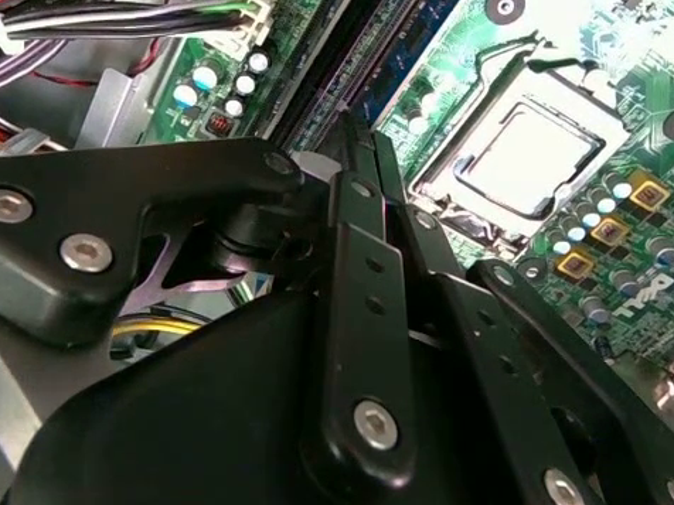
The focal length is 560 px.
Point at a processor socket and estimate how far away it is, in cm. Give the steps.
Pixel: (520, 156)
Endpoints: (485, 224), (576, 61)
Span in the image = √((576 − 485)² + (224 − 61)²) = 187 px
True span ≈ 6.4 cm
Depth = focal length × true span / span in the image = 560 × 6.4 / 187 = 19.2 cm
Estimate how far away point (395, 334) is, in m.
0.080
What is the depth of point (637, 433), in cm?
8.8
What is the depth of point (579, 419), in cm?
9.3
